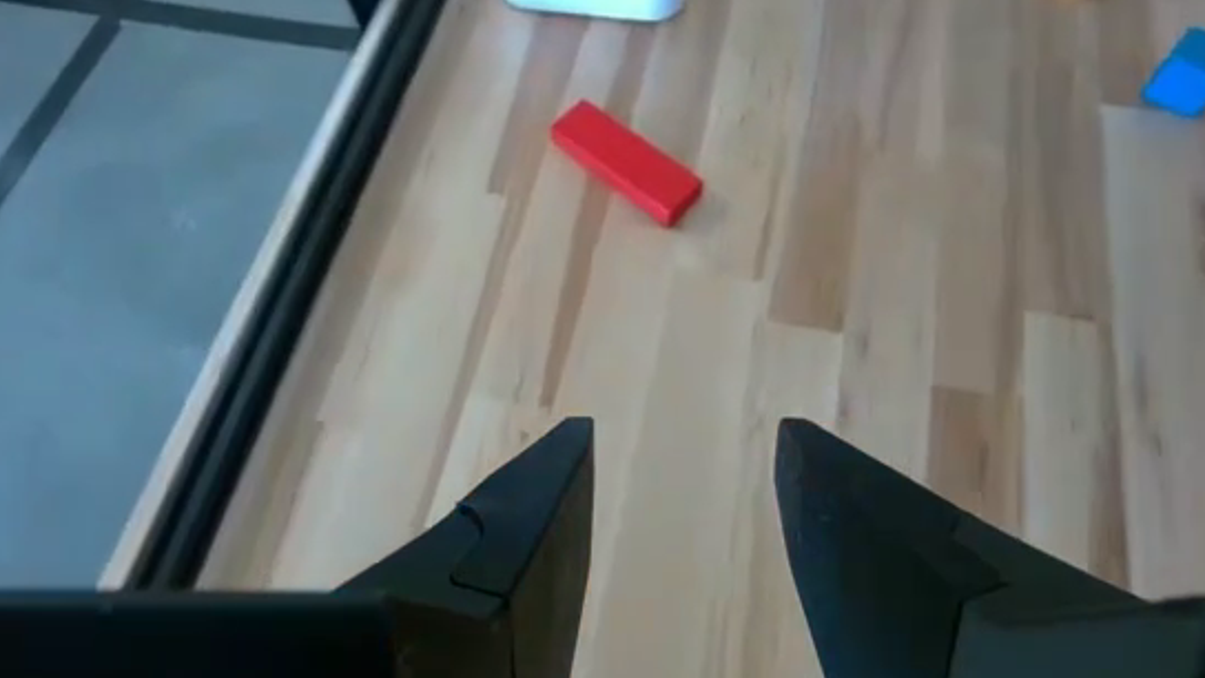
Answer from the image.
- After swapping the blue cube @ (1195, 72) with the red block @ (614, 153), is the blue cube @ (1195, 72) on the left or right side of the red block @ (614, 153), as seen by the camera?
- Left.
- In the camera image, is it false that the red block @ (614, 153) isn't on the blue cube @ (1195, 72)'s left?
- Yes.
